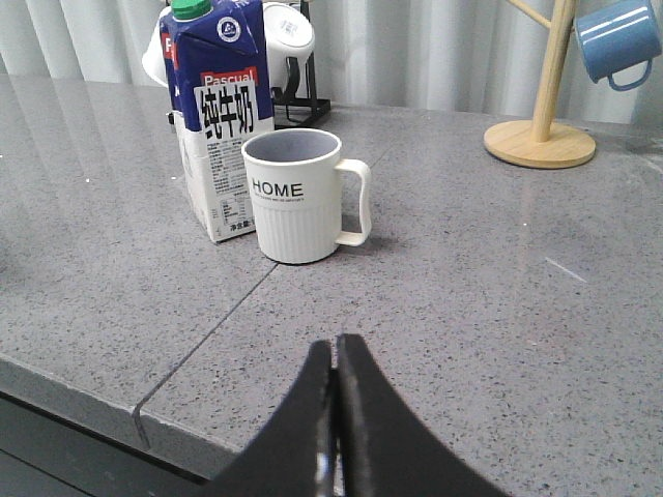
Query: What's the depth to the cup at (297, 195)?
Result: Around 40.4 centimetres.
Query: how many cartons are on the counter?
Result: There is one carton on the counter.
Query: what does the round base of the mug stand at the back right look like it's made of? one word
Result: Wood
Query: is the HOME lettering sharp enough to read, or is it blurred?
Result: Sharp enough to read
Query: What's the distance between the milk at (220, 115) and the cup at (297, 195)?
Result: That's roughly 9.4 centimetres.
